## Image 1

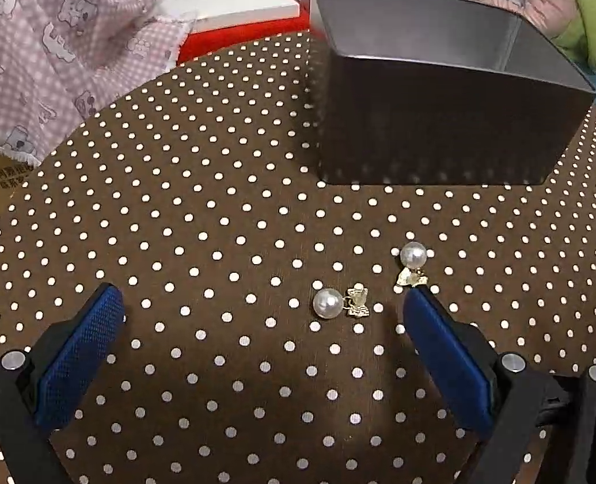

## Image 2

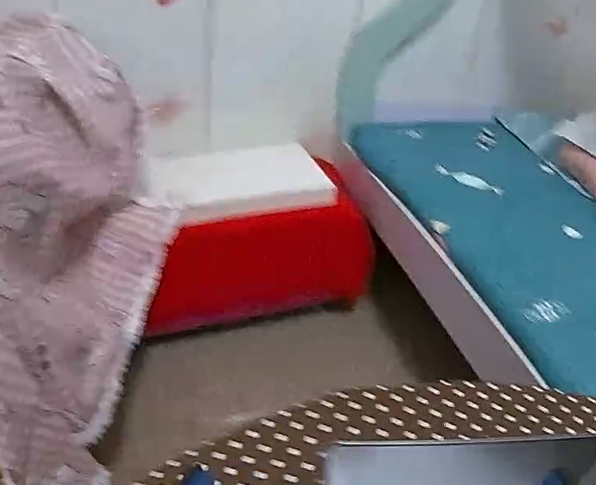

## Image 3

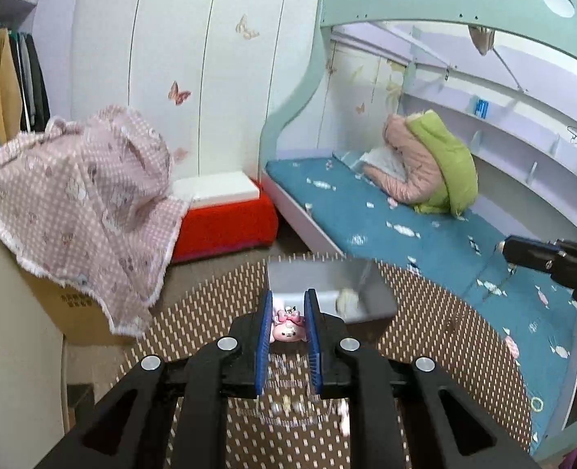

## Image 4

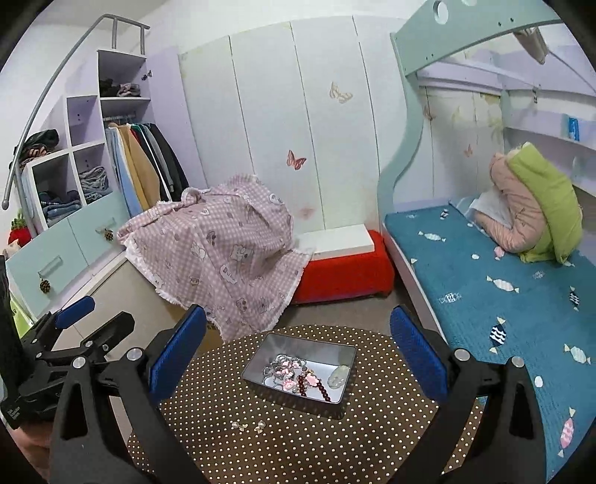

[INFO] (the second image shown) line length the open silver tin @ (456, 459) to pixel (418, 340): 1.16 metres
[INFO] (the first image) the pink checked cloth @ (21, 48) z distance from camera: 0.39 metres
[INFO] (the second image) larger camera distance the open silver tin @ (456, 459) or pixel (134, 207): pixel (134, 207)
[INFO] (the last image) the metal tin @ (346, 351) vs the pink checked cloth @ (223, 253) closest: the metal tin
